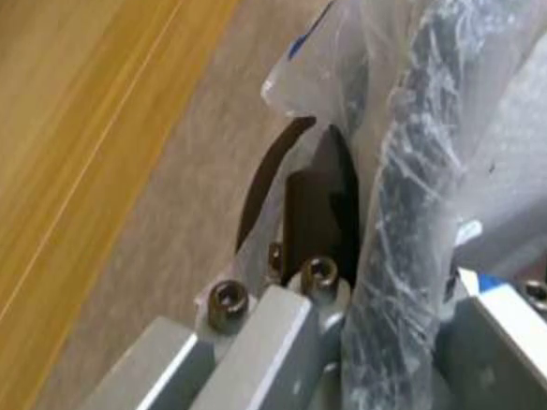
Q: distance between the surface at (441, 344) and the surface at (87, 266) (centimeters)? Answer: 39.8 centimeters
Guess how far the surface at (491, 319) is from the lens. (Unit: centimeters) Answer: 8.5 centimeters
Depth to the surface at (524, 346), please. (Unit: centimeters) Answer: 7.8 centimeters
